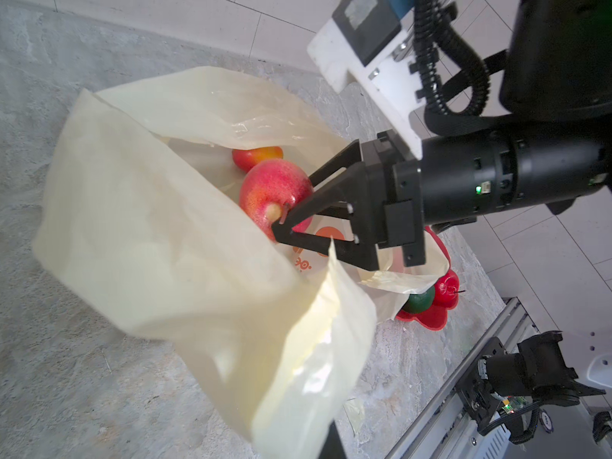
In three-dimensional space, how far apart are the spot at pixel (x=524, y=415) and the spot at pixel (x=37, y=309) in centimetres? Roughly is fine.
76 cm

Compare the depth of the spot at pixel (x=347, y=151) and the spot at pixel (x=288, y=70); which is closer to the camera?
the spot at pixel (x=347, y=151)

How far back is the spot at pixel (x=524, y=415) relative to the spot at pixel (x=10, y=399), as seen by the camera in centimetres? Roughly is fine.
28 cm

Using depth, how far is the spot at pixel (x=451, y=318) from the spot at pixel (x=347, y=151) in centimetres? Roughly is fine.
47 cm

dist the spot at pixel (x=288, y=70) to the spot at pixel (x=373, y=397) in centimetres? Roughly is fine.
65 cm

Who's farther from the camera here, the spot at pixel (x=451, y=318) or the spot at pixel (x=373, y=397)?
the spot at pixel (x=451, y=318)

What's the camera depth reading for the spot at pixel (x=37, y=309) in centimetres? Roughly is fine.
22 cm

